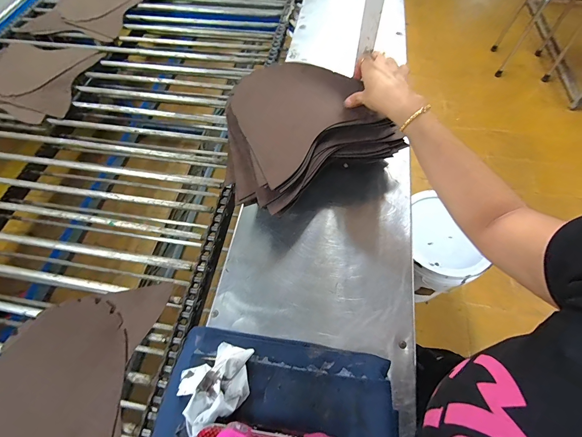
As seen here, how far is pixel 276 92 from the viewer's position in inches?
20.73

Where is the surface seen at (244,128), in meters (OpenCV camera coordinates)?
(-0.077, -0.149, 0.494)

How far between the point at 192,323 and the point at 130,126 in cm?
47.1

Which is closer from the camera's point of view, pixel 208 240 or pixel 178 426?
pixel 178 426

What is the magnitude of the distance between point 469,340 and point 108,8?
1.622 metres

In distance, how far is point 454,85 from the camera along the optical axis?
5.612 ft

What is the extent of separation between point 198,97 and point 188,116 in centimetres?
6.9

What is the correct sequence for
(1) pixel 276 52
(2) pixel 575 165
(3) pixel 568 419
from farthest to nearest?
1. (2) pixel 575 165
2. (1) pixel 276 52
3. (3) pixel 568 419

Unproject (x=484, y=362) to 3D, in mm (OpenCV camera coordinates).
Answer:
(159, 118, 245)

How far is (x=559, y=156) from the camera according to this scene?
4.918 ft

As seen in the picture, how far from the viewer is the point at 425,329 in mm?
1090

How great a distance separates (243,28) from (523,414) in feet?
3.316

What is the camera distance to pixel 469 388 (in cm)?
23.6

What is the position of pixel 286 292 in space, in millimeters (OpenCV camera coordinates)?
(-7, 114, 458)

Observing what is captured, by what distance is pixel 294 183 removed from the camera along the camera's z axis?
459mm

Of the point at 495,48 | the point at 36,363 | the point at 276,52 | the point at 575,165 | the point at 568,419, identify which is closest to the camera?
the point at 568,419

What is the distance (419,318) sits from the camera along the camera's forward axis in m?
1.124

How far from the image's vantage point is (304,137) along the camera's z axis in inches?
19.34

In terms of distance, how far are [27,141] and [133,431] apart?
0.634m

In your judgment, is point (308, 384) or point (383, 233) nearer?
point (308, 384)

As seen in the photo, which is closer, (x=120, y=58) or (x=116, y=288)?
(x=116, y=288)

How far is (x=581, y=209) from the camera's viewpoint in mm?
1377

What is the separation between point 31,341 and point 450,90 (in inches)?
80.23
